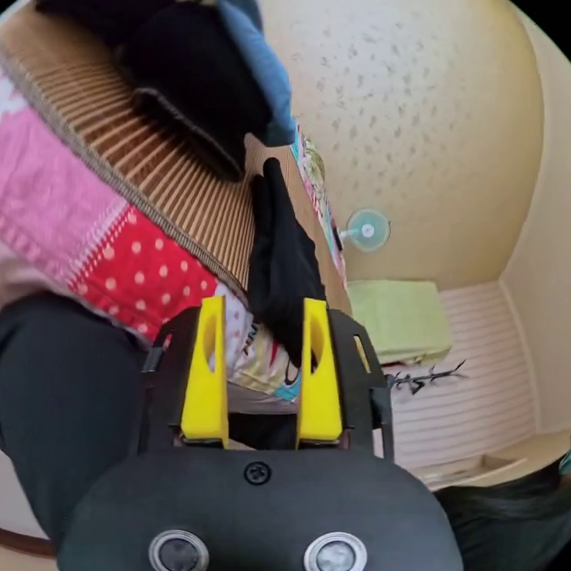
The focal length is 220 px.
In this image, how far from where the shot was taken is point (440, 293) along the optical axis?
2.648m

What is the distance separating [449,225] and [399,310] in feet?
3.592

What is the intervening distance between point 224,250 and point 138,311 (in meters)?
0.111

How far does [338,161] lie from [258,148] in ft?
4.418

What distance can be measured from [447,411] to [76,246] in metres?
3.028

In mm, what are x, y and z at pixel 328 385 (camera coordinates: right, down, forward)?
(16, 36, 73)

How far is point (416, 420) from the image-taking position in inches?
75.88

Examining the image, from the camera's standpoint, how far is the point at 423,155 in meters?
1.380

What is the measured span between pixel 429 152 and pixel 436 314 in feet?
5.710

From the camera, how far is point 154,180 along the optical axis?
0.490ft

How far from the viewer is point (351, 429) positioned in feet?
0.193

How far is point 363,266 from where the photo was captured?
2421mm

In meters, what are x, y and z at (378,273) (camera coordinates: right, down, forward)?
(1.120, -0.150, 2.502)

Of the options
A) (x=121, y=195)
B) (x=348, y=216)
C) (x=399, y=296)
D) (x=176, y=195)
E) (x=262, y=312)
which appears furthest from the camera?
(x=399, y=296)

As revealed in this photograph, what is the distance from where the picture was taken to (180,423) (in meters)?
0.056

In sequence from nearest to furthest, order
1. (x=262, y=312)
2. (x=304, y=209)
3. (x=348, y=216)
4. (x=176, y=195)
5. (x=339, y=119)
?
(x=176, y=195), (x=262, y=312), (x=304, y=209), (x=339, y=119), (x=348, y=216)

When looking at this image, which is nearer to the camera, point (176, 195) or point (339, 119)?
point (176, 195)

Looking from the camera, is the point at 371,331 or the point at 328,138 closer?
the point at 328,138

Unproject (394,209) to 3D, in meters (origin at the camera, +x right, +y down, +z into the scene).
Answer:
(1.001, -0.700, 1.806)

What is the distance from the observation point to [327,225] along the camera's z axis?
1453mm

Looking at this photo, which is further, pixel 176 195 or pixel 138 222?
pixel 176 195

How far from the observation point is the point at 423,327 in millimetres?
2162

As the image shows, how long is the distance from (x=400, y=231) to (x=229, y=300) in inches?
87.10
